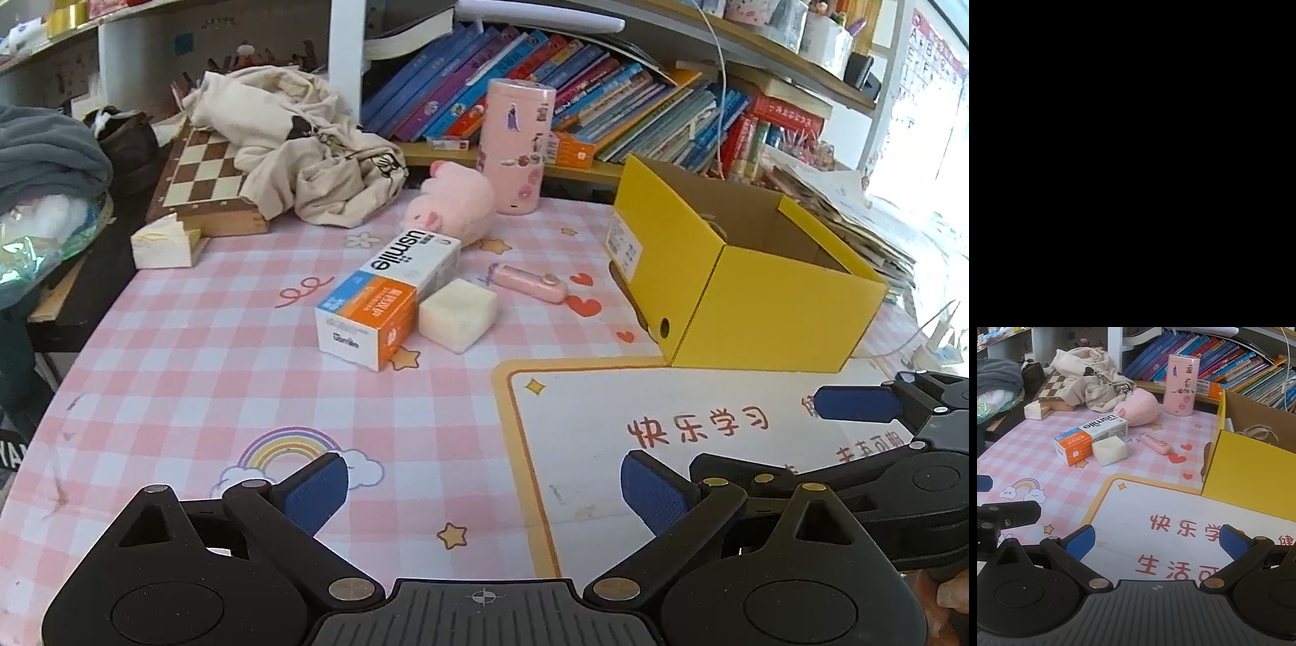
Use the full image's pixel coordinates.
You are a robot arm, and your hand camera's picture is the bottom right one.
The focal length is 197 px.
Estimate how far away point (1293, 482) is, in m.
0.223
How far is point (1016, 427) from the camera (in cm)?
43.5
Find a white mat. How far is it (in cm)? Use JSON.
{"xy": [1188, 514], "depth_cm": 27.1}
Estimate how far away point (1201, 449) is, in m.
0.394
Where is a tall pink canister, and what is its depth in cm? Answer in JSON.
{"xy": [1180, 385], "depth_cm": 44.6}
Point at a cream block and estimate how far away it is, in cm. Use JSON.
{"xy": [1109, 450], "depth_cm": 32.6}
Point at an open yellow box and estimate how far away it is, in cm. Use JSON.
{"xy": [1275, 478], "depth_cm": 23.0}
